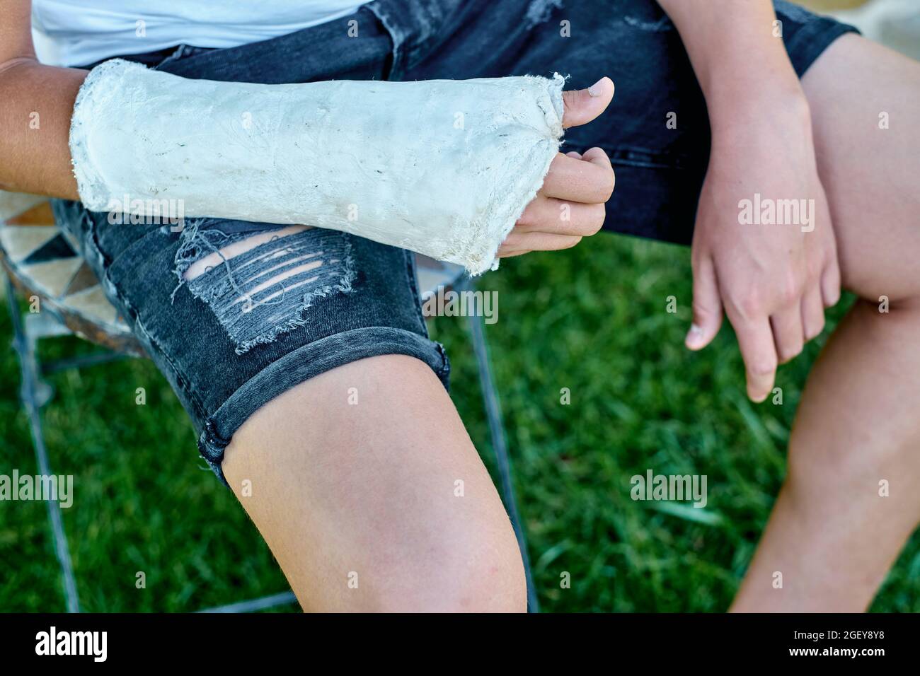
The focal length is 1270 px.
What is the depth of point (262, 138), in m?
0.664
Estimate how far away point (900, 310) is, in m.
0.792
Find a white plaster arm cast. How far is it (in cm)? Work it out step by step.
Position in the image: (324, 152)
Opposite edges: (70, 137), (548, 167)
Size in pixels = √((548 − 70)² + (167 − 137)²) = 479 px
Real size ≈ 25.0 cm
Distance from the camera = focal length × real size / size in pixels = 1270 × 25.0 / 479 = 66.3 cm
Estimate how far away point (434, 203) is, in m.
0.646
